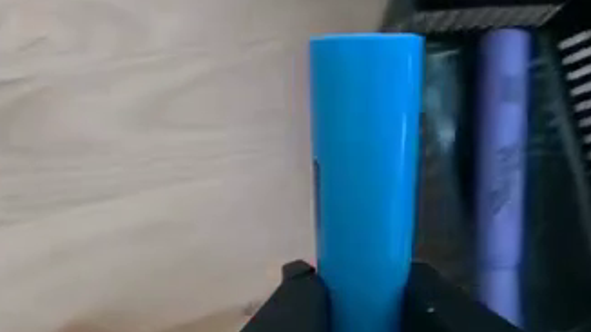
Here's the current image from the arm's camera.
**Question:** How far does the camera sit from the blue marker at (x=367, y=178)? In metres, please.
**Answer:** Somewhere near 0.088 m.

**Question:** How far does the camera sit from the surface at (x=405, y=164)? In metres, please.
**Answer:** Somewhere near 0.089 m.

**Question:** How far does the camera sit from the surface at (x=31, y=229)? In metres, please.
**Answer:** Somewhere near 0.185 m.

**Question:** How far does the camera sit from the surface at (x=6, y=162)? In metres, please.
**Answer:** Somewhere near 0.187 m.

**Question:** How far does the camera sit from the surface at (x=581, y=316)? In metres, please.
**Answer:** Somewhere near 0.232 m.

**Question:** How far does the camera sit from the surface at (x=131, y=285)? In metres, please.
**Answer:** Somewhere near 0.190 m.

